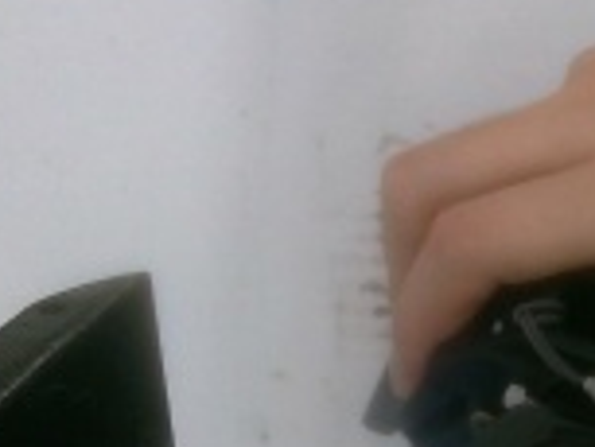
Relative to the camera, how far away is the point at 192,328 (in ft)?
1.394

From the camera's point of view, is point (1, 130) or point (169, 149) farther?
point (1, 130)

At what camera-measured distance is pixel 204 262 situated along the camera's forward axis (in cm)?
42.2

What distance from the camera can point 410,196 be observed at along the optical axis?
0.194 metres

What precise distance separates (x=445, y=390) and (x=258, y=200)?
23.4cm

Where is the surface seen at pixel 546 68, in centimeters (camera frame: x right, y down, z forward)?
(11.0, -6.9, 36.5)

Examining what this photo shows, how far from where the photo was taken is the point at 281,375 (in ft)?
1.348

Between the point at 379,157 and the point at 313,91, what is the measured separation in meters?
0.043

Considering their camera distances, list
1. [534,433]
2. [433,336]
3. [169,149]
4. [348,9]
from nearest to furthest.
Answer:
1. [534,433]
2. [433,336]
3. [348,9]
4. [169,149]

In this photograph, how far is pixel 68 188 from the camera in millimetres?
444

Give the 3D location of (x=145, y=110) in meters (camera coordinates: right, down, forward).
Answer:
(-0.069, -0.053, 0.429)

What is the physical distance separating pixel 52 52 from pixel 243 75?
0.098 metres

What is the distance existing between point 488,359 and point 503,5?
24.0 centimetres

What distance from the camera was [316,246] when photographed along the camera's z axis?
0.403m

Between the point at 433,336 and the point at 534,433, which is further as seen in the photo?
the point at 433,336

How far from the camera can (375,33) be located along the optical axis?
0.390m

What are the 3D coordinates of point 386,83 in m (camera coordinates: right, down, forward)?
(0.042, -0.064, 0.389)

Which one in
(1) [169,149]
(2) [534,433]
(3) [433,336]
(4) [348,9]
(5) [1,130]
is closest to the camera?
(2) [534,433]

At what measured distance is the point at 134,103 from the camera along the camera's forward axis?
0.430m

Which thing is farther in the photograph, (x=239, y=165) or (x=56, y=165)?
(x=56, y=165)

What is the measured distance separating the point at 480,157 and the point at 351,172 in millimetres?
212

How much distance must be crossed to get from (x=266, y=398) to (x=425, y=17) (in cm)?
19.4

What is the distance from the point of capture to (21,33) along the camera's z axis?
0.448m
